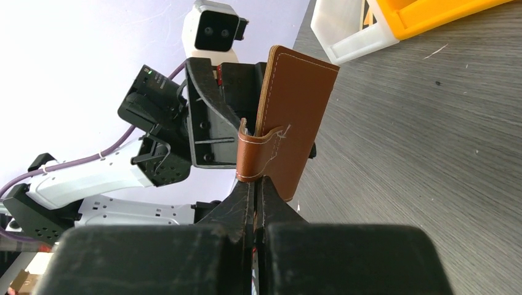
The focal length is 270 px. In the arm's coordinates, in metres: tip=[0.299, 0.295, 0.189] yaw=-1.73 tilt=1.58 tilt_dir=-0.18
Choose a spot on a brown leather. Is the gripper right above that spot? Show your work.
Brown leather: at (300, 76)
Going straight down, the gripper lands at: (463, 231)
Error right in the picture ≈ 0.052 m (measured parallel to the ground, though from here the point appears left of the landing spot)
Error up in the picture ≈ 0.028 m
Picture right, in the arm's axes = (cos(yaw), sin(yaw)) = (cos(-1.73), sin(-1.73)) = (-0.159, -0.987)
Picture up, in the arm's axes = (-sin(yaw), cos(yaw)) = (0.987, -0.159)
Move = error right × picture right + error up × picture up = 0.052 × (-0.159, -0.987) + 0.028 × (0.987, -0.159) = (0.019, -0.056) m
New position = tip + move = (0.299, 0.295) + (0.019, -0.056) = (0.318, 0.239) m
Length of the move = √(0.019² + (-0.056)²) = 0.059 m
Lined up (within 0.02 m)? 0.059 ≥ 0.02, so no
